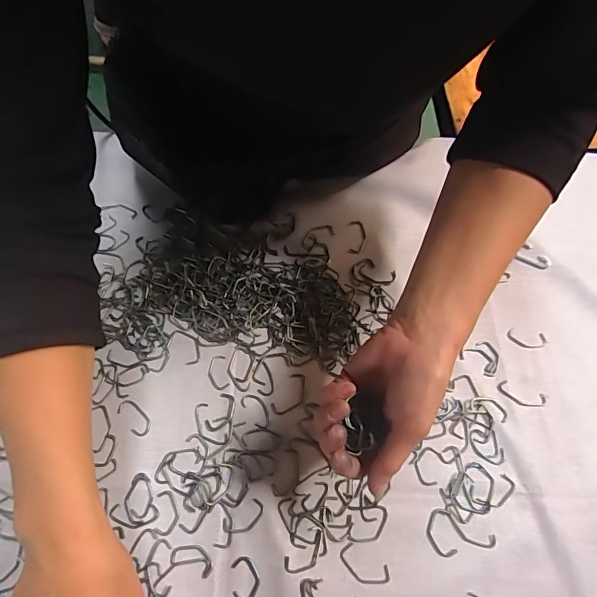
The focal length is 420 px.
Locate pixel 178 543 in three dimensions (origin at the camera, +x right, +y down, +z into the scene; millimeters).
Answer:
(-95, 194, 302)

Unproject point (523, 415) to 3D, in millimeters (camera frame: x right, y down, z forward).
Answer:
(199, 108, 384)

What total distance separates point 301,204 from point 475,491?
319 mm

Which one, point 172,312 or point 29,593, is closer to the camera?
point 29,593

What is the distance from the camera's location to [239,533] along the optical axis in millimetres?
309

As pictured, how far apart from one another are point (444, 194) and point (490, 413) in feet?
0.635

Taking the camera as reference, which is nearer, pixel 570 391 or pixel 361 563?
pixel 361 563

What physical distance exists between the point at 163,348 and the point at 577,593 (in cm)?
38.7

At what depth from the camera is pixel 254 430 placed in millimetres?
351

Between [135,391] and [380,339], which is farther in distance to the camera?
[135,391]

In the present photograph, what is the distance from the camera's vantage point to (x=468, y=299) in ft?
0.981

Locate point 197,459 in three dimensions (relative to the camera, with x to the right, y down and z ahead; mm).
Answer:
(-86, 137, 334)

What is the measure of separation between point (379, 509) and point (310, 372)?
0.419ft

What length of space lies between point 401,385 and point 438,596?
6.79 inches

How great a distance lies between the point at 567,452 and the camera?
0.370 m

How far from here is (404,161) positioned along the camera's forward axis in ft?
1.638

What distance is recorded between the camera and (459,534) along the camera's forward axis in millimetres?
325

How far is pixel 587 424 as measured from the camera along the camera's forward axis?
384mm

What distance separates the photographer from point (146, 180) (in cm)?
46.5

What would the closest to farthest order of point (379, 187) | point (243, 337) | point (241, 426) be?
point (241, 426) < point (243, 337) < point (379, 187)

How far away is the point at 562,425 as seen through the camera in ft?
1.254

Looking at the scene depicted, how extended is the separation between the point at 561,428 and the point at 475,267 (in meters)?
0.191

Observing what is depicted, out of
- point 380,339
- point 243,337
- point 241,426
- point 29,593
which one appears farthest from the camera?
point 243,337
